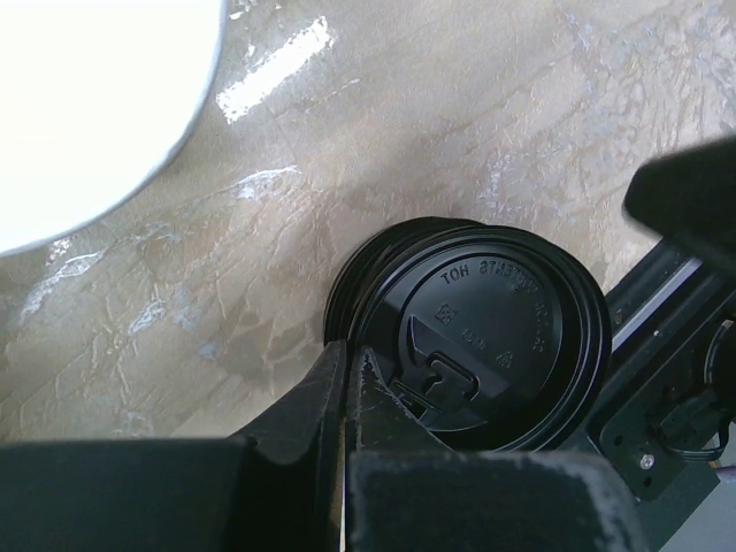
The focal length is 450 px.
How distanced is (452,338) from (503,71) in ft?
0.44

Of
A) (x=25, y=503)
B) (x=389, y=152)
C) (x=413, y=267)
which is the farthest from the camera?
(x=389, y=152)

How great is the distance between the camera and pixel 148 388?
0.18m

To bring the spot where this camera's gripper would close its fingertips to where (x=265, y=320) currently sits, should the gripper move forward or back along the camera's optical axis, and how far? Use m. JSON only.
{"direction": "forward", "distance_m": 0.044}

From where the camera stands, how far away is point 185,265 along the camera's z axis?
17.9 centimetres

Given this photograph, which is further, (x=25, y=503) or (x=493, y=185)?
(x=493, y=185)

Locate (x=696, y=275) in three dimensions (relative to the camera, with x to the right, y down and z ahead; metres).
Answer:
(0.194, -0.003, 0.268)

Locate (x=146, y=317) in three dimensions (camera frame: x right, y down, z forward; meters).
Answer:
(-0.091, 0.015, 0.178)

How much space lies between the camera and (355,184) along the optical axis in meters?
0.19

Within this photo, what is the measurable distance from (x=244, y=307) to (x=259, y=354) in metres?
0.02

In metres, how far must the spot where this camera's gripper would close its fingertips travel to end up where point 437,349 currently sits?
0.03

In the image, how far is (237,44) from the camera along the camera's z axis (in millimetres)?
171

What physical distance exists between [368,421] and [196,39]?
0.07 metres

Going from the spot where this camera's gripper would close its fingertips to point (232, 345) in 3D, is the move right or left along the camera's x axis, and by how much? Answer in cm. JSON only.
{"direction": "left", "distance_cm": 5.2}

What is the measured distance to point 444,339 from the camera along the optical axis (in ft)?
0.49

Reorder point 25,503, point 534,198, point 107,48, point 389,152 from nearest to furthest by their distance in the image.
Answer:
point 25,503 < point 107,48 < point 389,152 < point 534,198

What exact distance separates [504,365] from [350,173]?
0.10 m

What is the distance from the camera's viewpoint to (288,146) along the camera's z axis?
183mm

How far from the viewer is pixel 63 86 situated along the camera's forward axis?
6.8cm

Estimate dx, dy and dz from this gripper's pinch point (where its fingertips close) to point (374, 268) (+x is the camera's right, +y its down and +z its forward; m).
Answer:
(0.008, -0.028, 0.016)

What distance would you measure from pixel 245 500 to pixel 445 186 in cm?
18.6

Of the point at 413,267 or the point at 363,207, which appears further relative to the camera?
the point at 363,207

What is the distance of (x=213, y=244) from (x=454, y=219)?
104 mm

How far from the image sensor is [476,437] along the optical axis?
0.508 ft

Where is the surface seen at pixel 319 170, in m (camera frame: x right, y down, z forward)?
(-0.024, -0.046, 0.189)

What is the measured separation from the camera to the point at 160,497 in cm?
3.1

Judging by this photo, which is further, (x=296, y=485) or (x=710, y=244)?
(x=710, y=244)
